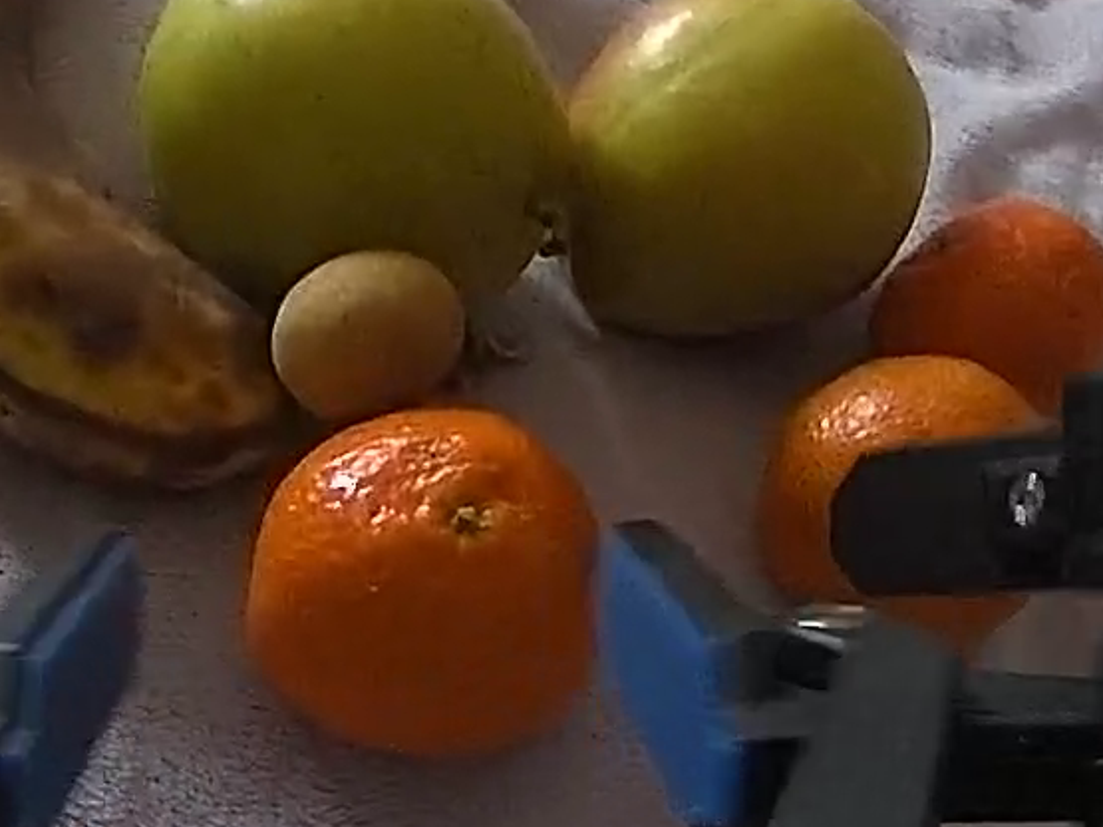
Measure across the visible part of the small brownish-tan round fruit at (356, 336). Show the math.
True size ≈ 2.7 cm
Opposite edges: (274, 365), (462, 300)
Size in pixels = √((462 - 274)² + (365 - 300)²) = 199 px
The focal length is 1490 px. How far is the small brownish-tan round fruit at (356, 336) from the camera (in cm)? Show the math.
Depth = focal length × true size / size in pixels = 1490 × 2.7 / 199 = 20.2 cm
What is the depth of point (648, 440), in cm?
23.6
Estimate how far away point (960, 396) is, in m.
0.205
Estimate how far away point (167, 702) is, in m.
0.191
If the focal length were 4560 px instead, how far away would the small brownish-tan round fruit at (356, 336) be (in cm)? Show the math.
Depth = focal length × true size / size in pixels = 4560 × 2.7 / 199 = 61.9 cm
